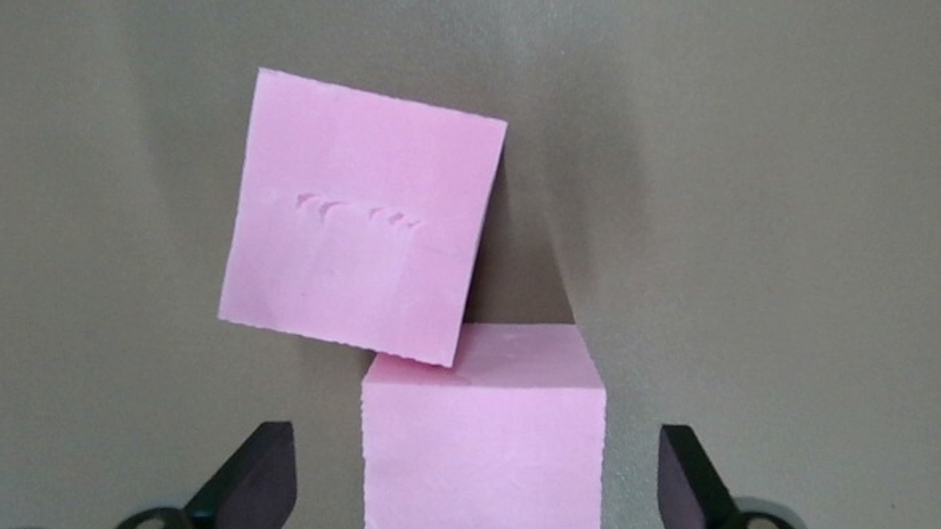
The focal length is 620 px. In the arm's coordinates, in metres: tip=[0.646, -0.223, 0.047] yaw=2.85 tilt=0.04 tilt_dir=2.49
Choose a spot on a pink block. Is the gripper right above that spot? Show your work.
Pink block: pixel (484, 450)
Going straight down, the gripper lands at: (476, 460)
Gap right in the picture ≈ 0.002 m
Gap up in the picture ≈ 0.005 m
Picture right, in the arm's axes = (cos(yaw), sin(yaw)) = (cos(2.85), sin(2.85)) = (-0.958, 0.287)
Picture up, in the arm's axes = (-sin(yaw), cos(yaw)) = (-0.287, -0.958)
Move = gap right × picture right + gap up × picture up = 0.002 × (-0.958, 0.287) + 0.005 × (-0.287, -0.958) = (-0.003, -0.004) m
Target = tip + move = (0.646, -0.223) + (-0.003, -0.004) = (0.643, -0.227) m
Length of the move = √((-0.003)² + (-0.004)²) = 0.005 m
Lined up (within 0.02 m)? 0.005 < 0.02, so yes
